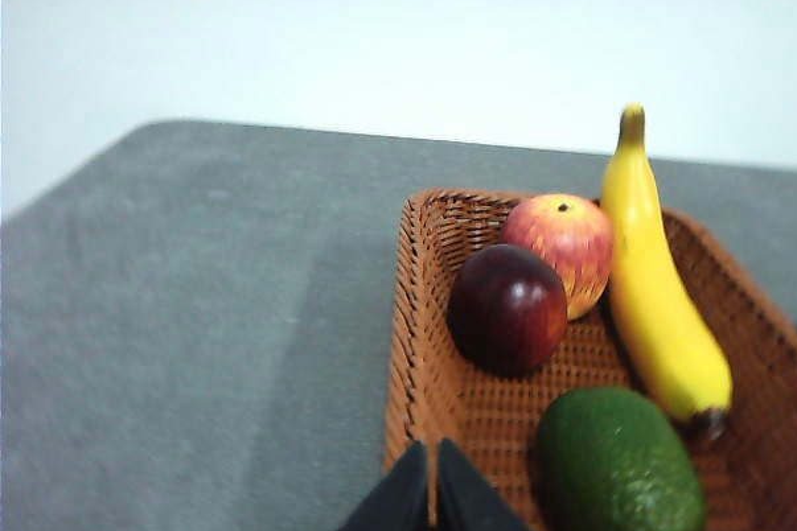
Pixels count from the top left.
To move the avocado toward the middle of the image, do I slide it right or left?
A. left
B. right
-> A
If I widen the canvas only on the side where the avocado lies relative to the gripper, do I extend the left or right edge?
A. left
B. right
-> B
